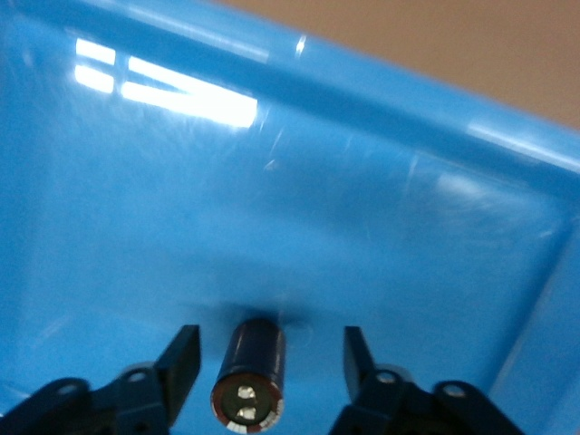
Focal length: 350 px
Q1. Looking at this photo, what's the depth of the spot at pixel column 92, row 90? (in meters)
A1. Around 0.161 m.

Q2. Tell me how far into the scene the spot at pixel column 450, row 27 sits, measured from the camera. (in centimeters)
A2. Around 15.5 cm.

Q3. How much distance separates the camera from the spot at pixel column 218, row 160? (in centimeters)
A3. Around 16.8 cm.

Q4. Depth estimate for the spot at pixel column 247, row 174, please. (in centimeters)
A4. Around 16.9 cm.

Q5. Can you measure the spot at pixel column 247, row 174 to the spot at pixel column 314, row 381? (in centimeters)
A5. Around 12.0 cm.

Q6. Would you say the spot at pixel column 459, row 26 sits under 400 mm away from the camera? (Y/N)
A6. Y.

